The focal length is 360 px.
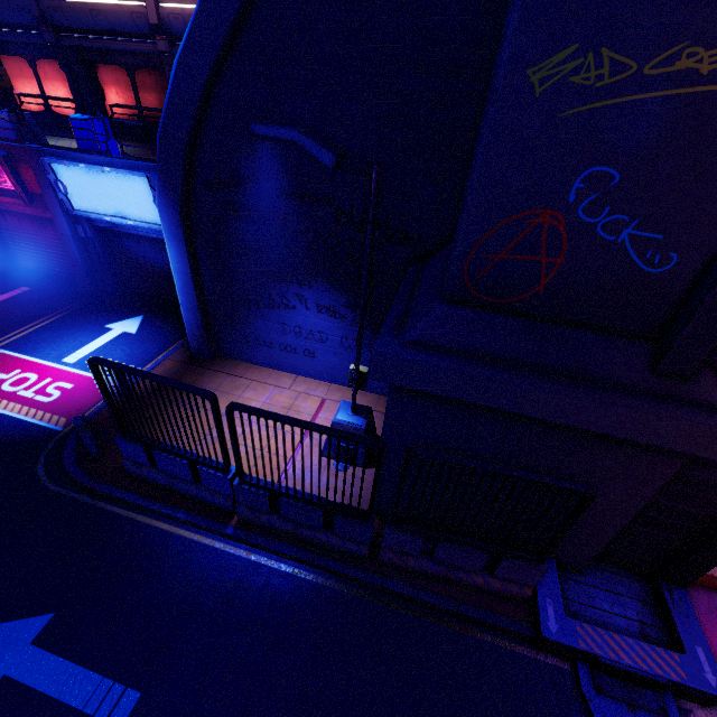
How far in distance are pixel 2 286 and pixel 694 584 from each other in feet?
71.0

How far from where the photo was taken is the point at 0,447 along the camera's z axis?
7.79 meters

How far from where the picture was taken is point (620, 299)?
412 cm

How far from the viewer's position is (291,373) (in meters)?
10.3

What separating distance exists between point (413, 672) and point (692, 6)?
797cm

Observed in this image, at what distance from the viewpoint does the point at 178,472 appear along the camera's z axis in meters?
6.73

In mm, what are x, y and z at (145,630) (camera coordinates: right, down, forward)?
(-3223, 4103, 5414)

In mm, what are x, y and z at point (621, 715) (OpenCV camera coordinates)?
(3650, 4957, 4980)

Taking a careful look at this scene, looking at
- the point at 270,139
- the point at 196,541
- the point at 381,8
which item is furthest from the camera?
the point at 270,139

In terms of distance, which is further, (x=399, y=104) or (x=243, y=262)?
(x=243, y=262)

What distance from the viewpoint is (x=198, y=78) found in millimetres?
6434

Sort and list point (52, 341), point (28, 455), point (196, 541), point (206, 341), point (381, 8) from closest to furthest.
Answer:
point (381, 8) < point (196, 541) < point (28, 455) < point (206, 341) < point (52, 341)

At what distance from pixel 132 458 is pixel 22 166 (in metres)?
10.7

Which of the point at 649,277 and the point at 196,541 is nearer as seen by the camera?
the point at 649,277

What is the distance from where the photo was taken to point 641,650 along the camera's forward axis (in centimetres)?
533

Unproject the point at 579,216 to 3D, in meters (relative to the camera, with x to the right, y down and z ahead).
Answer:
(2.33, -1.49, 3.78)

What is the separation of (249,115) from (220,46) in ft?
3.43

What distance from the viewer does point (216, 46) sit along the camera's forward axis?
6.09m

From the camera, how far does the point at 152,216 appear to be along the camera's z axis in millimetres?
10422

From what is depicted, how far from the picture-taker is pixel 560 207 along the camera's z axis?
378cm

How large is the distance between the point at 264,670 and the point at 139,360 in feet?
28.4

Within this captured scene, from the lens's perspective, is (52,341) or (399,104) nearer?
(399,104)

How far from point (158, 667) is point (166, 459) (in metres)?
3.02
